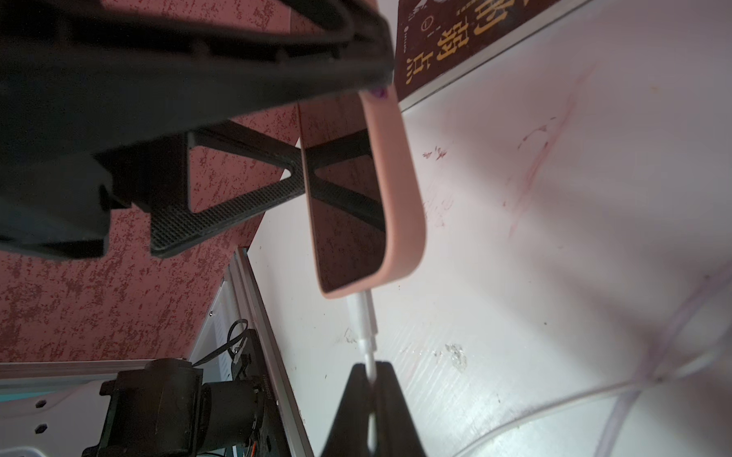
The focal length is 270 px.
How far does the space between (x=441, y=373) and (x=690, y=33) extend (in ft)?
0.738

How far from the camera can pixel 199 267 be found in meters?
0.569

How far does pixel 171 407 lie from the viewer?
0.846 ft

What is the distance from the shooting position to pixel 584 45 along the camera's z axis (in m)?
0.174

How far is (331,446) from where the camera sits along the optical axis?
6.2 centimetres

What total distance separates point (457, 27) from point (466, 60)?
0.039m

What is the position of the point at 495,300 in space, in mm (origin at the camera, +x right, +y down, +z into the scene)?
(83, 43, 176)

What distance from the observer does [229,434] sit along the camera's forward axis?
0.292 meters

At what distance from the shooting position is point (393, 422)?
6.7cm

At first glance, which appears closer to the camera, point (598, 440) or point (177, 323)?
point (598, 440)

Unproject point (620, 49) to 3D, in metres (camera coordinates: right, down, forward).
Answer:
(0.150, -0.099, 0.158)

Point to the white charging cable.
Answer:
(364, 322)

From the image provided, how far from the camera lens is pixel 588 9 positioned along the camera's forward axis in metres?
0.177

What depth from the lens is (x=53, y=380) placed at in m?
0.486

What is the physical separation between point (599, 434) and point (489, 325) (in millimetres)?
64

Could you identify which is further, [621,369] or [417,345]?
[417,345]

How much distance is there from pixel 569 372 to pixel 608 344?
0.073 feet

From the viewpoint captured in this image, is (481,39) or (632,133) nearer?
(632,133)
